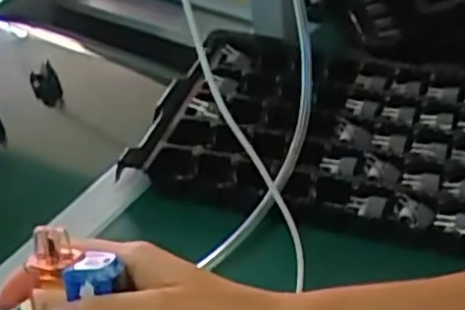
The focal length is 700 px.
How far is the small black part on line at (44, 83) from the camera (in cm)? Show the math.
Opposite edges: (42, 62), (61, 105)
Actual size ~ 4.7 cm
Size in pixels = sqrt((61 - 42)**2 + (105 - 62)**2) = 47 px
Depth = focal length * actual size / size in pixels = 700 * 4.7 / 47 = 70.0 cm
